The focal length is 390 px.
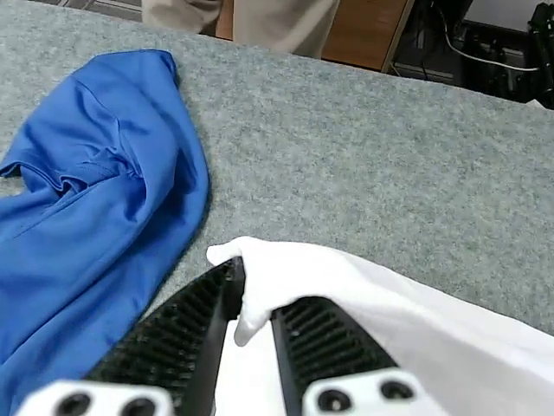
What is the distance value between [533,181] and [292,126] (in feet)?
0.633

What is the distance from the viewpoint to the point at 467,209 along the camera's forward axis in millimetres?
292

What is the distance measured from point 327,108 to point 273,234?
131 millimetres

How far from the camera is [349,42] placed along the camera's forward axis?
2.811 ft

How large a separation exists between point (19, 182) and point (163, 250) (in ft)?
0.486

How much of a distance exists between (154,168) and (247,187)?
0.238 feet

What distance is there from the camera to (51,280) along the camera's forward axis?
260 mm

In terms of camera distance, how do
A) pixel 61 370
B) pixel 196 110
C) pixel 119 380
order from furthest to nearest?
pixel 196 110
pixel 61 370
pixel 119 380

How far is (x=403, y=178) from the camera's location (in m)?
0.309

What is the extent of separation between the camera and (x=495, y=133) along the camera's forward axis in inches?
12.93

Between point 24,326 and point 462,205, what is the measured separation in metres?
0.311

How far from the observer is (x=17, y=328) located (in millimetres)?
251

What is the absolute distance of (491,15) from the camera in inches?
41.71

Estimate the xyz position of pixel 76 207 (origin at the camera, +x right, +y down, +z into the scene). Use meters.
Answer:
(-0.137, 0.003, 0.287)

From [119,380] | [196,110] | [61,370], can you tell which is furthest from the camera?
[196,110]

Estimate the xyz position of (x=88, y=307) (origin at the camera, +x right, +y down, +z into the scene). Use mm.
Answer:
(-114, 67, 256)

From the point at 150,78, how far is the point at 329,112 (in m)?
0.163

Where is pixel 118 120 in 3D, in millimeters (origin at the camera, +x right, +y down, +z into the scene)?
(-124, -70, 332)

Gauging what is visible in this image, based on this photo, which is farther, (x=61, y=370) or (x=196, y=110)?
(x=196, y=110)

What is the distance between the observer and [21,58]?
15.70 inches

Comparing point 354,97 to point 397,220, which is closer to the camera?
point 397,220

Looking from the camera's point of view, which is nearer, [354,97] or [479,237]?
[479,237]

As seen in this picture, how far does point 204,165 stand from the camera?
1.029 feet
